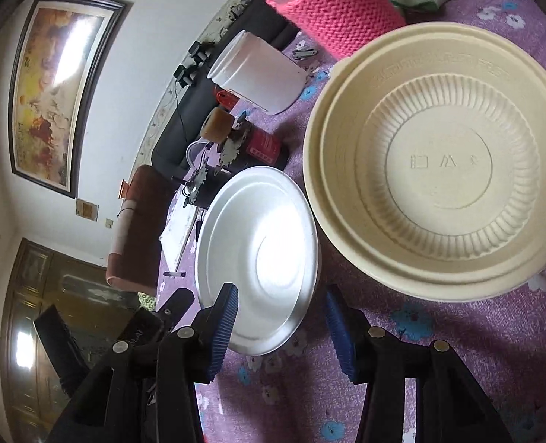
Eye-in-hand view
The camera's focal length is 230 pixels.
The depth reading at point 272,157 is 221 mm.
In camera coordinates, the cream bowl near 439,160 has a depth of 102 mm.
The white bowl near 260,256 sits 190 mm from the camera.
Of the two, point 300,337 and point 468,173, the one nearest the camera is point 468,173.
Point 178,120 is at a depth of 1229 mm.
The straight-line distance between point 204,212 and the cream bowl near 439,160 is 345 mm.
